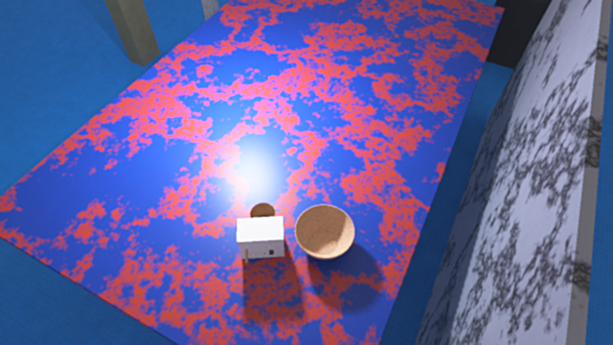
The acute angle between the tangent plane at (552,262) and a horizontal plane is 90°.
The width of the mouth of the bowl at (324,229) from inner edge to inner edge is 15 cm.
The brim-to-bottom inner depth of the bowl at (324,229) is 6 cm.
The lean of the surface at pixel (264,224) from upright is 90°.
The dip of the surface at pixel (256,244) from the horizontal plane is 88°.
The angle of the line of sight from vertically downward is 37°.
